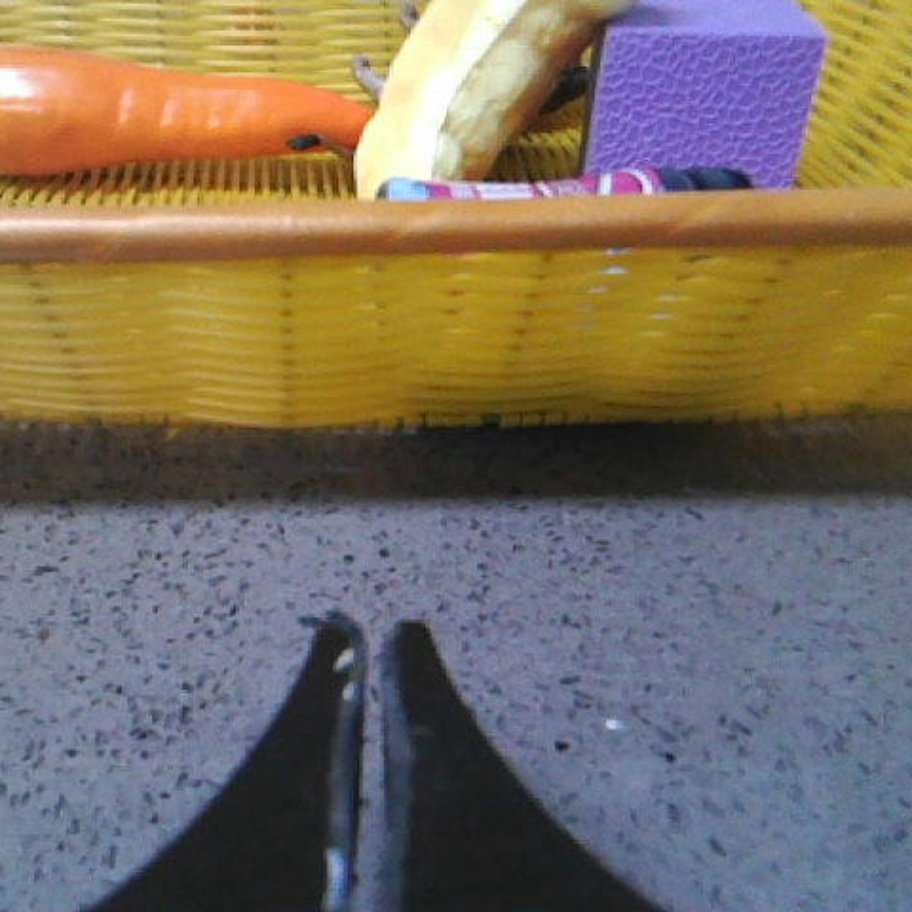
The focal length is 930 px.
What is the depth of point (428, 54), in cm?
29.6
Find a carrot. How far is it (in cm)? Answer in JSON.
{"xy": [152, 107], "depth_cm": 30.3}
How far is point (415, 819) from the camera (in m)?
0.073
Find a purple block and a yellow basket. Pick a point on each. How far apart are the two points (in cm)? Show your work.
Purple block: pixel (702, 86), depth: about 27.1 cm
Yellow basket: pixel (360, 314), depth: about 17.5 cm
Gap in the image plane: about 12.5 cm
Depth gap = 27.1 - 17.5 = 9.6 cm
Straight-line distance = sqrt(gap in the image plane^2 + depth gap^2) = sqrt(12.5^2 + 9.6^2) = 15.8 cm
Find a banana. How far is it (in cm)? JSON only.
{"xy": [483, 78], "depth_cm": 28.1}
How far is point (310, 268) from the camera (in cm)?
16.2
